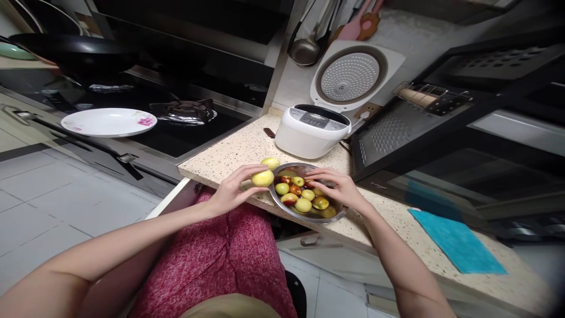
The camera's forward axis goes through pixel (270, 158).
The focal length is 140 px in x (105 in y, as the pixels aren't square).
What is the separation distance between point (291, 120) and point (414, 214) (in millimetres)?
536

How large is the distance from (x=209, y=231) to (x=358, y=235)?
0.41 m

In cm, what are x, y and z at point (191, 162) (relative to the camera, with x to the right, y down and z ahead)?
(-21.8, 1.5, 38.2)

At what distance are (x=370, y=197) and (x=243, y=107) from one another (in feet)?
2.67

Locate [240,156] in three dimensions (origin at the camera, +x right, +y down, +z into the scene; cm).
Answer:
(-9.5, -0.5, 44.0)

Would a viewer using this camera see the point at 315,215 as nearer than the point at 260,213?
Yes

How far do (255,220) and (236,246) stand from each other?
0.11 meters

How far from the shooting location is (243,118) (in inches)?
28.88

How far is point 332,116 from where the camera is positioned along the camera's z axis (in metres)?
0.53

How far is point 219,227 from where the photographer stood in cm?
47.5

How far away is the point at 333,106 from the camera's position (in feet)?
1.87

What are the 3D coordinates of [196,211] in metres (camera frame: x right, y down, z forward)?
(-0.140, 0.135, 0.263)

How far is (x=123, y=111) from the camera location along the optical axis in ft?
1.50

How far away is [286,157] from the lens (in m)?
0.49

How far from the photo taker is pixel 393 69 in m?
0.41

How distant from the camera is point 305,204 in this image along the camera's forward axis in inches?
12.80

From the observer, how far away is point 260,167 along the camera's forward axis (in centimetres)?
27.8

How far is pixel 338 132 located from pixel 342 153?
0.905 ft

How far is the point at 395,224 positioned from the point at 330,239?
0.19m
